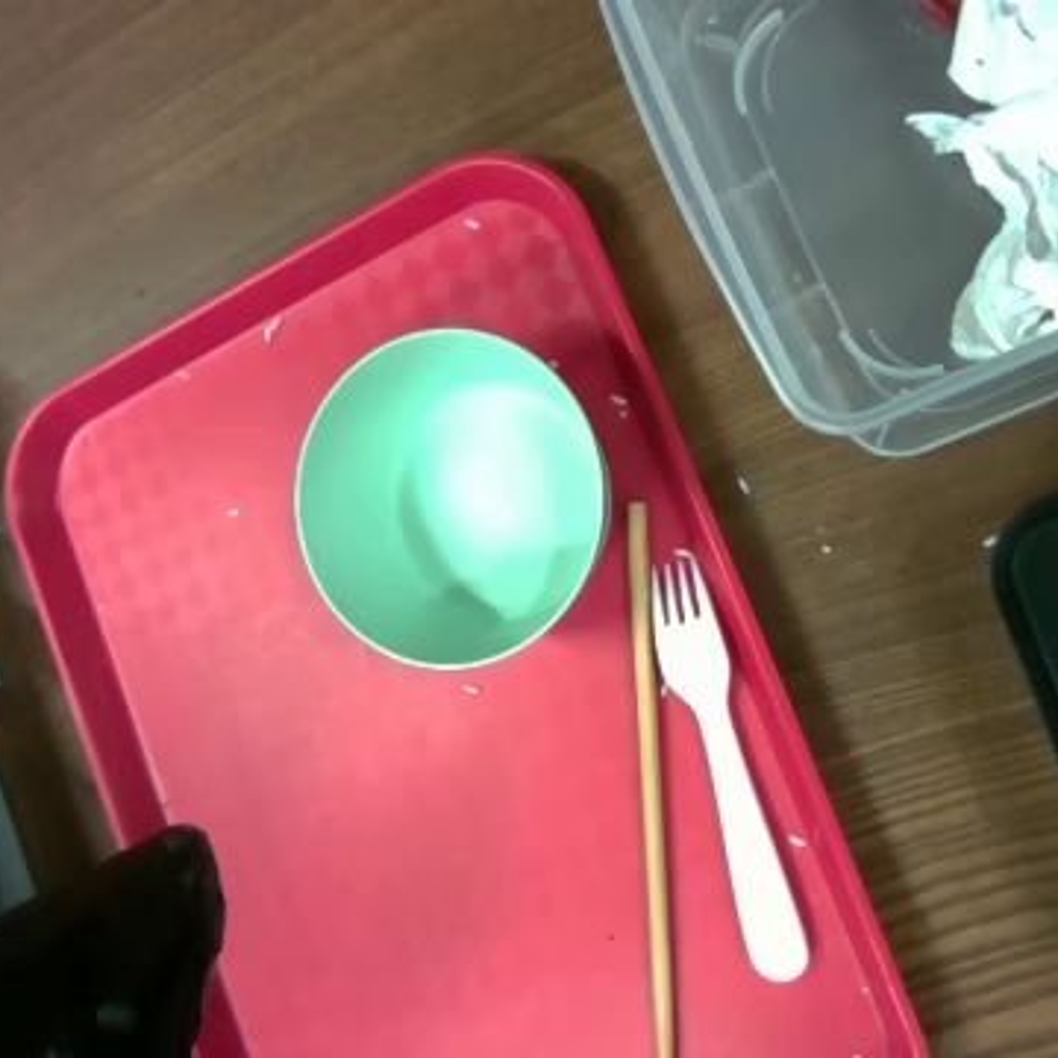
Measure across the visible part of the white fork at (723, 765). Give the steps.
Real size: about 15.9 cm
Endpoints: (666, 565), (785, 980)
Size in pixels = sqrt((785 - 666)^2 + (980 - 565)^2) = 432 px
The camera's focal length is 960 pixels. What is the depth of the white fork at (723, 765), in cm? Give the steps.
Distance = focal length * real size / size in pixels = 960 * 15.9 / 432 = 35.3 cm
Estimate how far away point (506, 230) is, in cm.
37.8
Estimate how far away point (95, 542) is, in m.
0.431
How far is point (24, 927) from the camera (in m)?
0.070
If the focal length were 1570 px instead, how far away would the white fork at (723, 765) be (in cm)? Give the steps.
Distance = focal length * real size / size in pixels = 1570 * 15.9 / 432 = 57.8 cm
